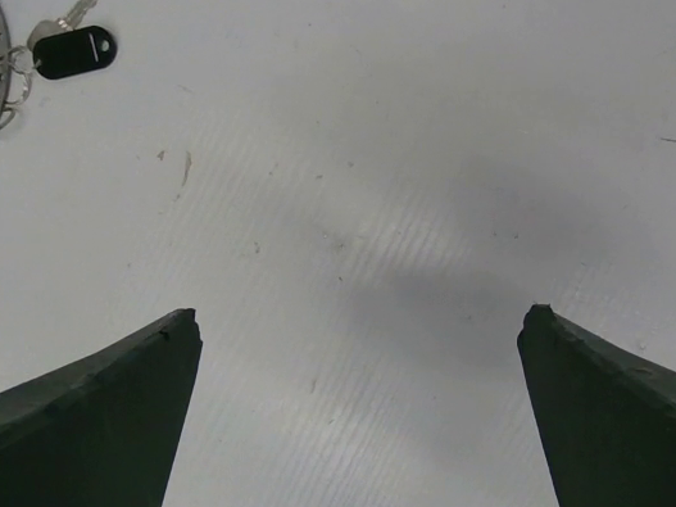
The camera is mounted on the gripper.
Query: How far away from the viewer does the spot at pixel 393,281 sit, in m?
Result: approximately 0.264 metres
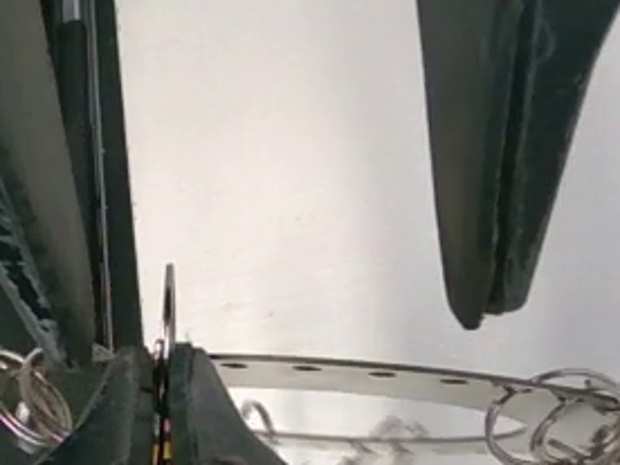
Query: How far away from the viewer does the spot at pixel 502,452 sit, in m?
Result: approximately 0.391 metres
